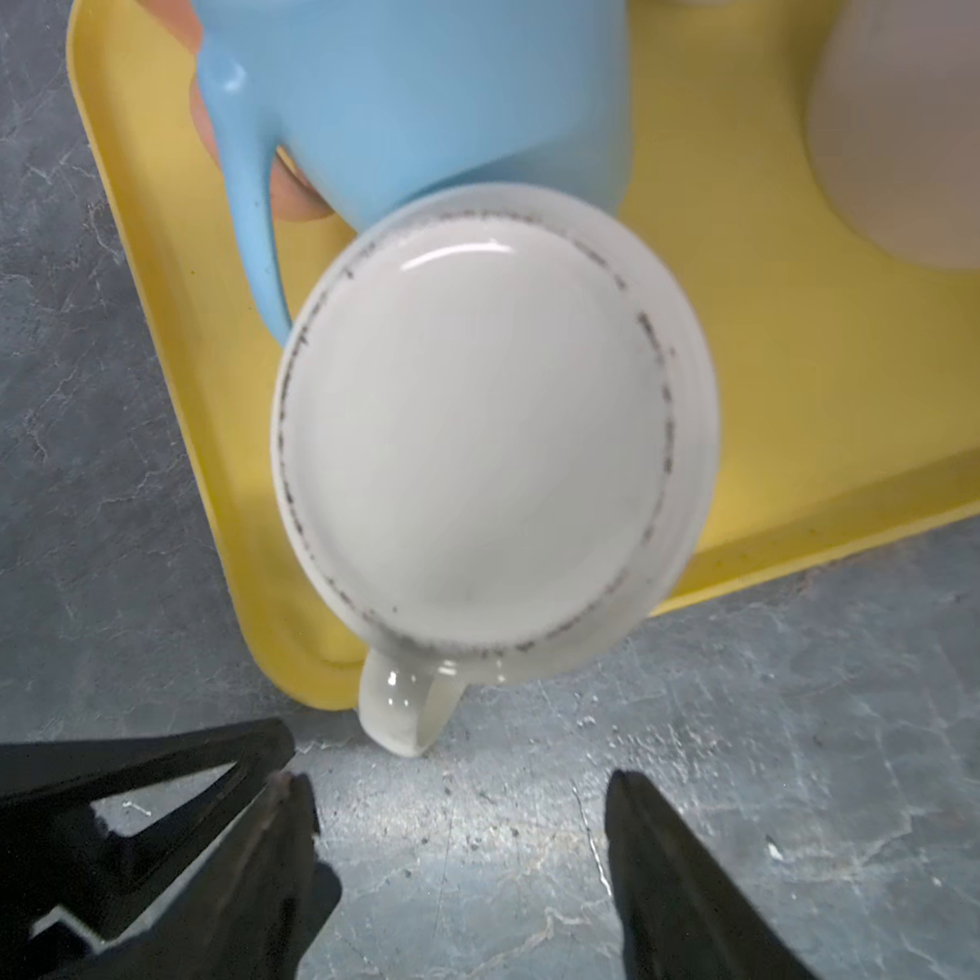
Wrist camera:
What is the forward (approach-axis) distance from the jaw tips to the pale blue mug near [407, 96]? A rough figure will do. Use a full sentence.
The fingertips would draw even with the pale blue mug near [407, 96] after a forward move of 4 cm.
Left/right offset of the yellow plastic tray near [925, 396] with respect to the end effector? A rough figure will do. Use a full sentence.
Laterally, the yellow plastic tray near [925, 396] lies away from the gripper tips by 12 cm right.
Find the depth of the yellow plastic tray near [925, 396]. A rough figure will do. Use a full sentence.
From where the picture was taken, the yellow plastic tray near [925, 396] is about 14 cm away.
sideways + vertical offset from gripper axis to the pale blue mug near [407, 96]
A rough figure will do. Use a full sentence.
To line the gripper up with the pale blue mug near [407, 96], it should move 1 cm left and 10 cm up.
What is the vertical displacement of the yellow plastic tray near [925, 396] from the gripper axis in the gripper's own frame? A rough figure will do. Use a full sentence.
For the arm to point straight at the yellow plastic tray near [925, 396], its up/down shift in the gripper's own frame is 4 cm up.
